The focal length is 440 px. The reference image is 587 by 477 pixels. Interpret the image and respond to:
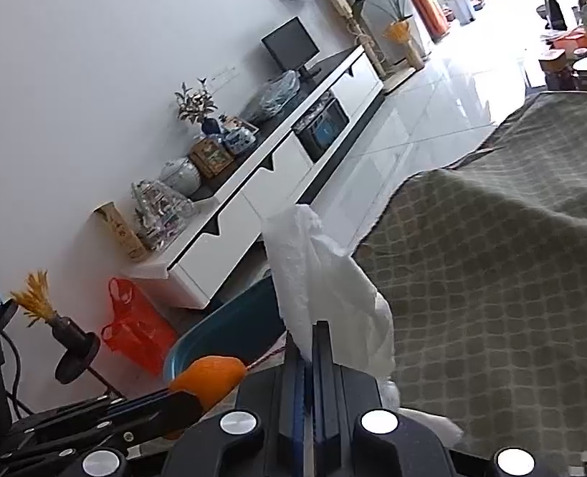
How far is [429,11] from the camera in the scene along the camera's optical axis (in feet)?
10.09

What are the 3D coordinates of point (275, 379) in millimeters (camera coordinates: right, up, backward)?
(-4, -33, -99)

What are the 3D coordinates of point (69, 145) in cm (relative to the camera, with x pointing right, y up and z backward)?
(-96.0, 39.2, -168.6)

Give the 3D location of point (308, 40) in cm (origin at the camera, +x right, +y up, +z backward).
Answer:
(9.5, 129.5, -268.4)

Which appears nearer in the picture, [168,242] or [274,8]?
[168,242]

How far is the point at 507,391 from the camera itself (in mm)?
175

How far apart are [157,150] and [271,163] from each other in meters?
0.55

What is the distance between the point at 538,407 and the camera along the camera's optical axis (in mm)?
162

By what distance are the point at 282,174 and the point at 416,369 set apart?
1.90 metres

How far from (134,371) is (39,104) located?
3.972 ft

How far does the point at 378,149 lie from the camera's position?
7.439ft

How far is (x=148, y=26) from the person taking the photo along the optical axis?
198.4 centimetres

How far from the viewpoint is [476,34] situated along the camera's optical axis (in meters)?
2.89

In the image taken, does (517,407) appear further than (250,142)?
No

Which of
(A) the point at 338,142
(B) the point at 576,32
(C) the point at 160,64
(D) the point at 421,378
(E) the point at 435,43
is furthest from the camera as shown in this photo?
(E) the point at 435,43

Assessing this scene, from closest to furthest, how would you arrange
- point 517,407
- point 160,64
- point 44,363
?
point 517,407, point 44,363, point 160,64

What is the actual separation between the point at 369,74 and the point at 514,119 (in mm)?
2588

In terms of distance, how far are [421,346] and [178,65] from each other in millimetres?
2203

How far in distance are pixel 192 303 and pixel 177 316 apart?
6.56 inches

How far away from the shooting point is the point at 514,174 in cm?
28.4

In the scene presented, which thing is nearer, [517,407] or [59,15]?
[517,407]

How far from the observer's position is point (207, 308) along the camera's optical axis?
185.1cm

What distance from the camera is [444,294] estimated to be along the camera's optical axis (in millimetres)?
252
